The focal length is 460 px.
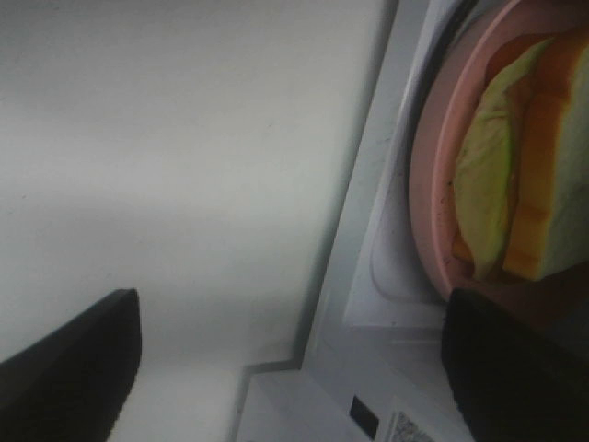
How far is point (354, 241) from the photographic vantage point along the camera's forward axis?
0.897 feet

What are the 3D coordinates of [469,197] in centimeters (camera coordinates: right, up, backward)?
(10.0, 0.4, -26.4)

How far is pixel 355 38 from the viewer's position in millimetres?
291

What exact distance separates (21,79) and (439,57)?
0.213 m

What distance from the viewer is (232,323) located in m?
0.292

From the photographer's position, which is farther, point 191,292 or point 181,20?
point 191,292

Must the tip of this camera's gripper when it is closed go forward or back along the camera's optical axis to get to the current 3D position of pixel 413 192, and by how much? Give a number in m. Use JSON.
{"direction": "forward", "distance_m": 0.122}

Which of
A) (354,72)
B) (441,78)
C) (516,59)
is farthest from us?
(354,72)

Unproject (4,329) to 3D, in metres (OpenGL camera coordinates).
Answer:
(-0.146, -0.063, -0.233)

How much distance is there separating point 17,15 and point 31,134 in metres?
0.054

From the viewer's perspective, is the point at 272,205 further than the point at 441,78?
Yes

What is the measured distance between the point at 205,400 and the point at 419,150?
0.202 meters

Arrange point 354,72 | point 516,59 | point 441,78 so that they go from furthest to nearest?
point 354,72
point 516,59
point 441,78

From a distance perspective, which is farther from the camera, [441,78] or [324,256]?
[324,256]

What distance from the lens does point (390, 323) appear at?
288mm

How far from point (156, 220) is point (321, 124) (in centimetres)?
11.7

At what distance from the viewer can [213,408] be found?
11.72 inches

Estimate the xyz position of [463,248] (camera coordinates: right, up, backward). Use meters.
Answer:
(0.099, -0.026, -0.271)

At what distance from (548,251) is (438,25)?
139mm

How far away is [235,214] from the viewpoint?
0.278 metres

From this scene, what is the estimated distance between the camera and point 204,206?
268 millimetres

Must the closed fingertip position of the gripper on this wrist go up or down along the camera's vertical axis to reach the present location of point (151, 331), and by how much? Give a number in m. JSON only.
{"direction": "down", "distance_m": 0.043}

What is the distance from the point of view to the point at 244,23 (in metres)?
0.258

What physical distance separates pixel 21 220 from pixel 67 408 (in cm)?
17.5

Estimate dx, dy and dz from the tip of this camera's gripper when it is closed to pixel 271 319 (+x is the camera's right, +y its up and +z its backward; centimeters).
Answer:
(-1.6, -4.5, -18.3)

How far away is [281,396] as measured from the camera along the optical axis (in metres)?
0.263

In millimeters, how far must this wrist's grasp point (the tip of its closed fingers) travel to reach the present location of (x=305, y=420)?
143
